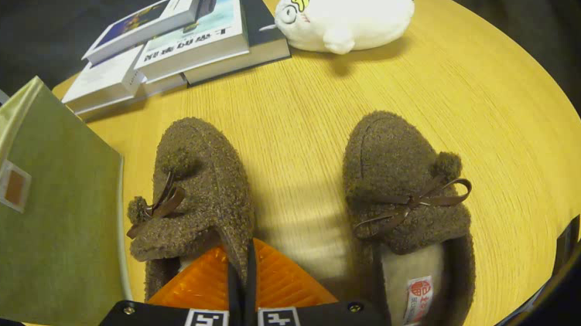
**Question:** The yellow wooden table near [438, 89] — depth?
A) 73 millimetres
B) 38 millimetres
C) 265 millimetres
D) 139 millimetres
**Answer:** C) 265 millimetres

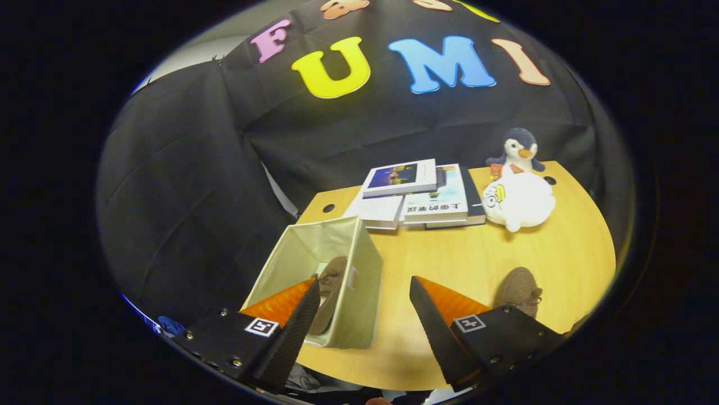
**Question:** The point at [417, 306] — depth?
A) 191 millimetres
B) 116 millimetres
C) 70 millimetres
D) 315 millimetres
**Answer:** B) 116 millimetres

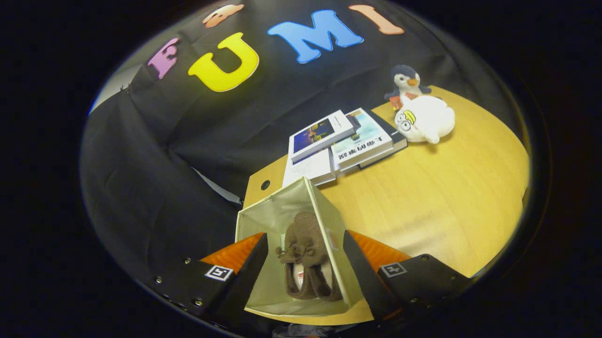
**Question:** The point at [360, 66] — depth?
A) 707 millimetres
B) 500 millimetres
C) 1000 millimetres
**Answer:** B) 500 millimetres

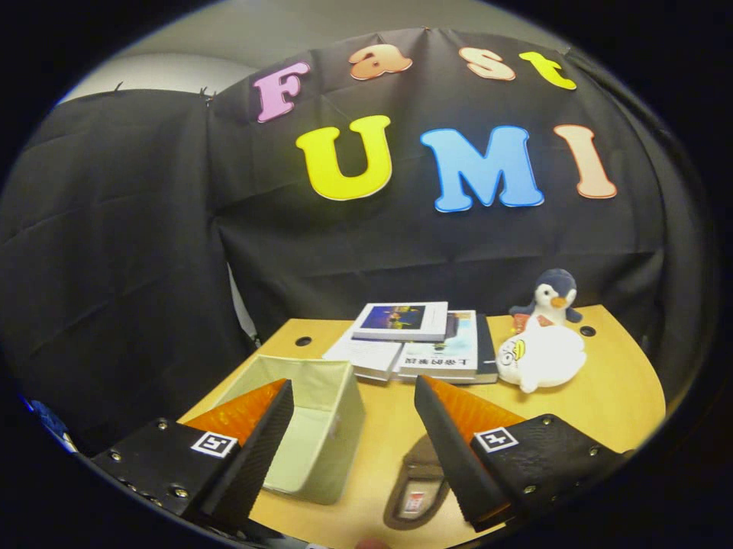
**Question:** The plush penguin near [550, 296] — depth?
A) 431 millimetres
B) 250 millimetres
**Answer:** A) 431 millimetres

